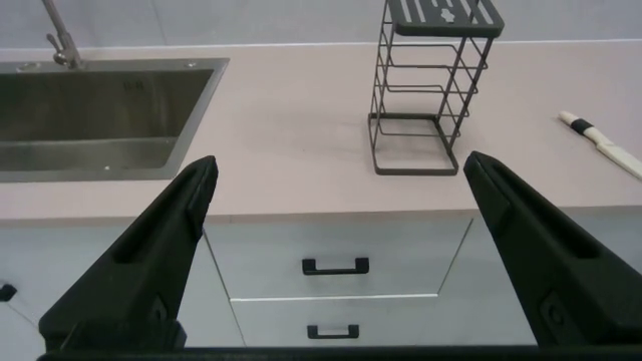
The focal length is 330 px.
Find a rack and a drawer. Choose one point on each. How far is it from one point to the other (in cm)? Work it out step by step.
Rack: at (462, 20), depth ≈ 33.1 cm
Drawer: at (404, 251), depth ≈ 46.3 cm
Offset in the image plane ≈ 26.5 cm
Depth offset = 46.3 − 33.1 = 13.2 cm
Distance = √(offset in the image plane² + depth offset²) = √(26.5² + 13.2²) = 29.6 cm
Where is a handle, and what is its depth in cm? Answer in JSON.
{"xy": [362, 262], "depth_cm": 47.4}
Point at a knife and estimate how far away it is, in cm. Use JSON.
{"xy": [580, 125], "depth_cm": 51.7}
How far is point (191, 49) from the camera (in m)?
0.80
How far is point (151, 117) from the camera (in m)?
0.76
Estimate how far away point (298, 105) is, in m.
0.58
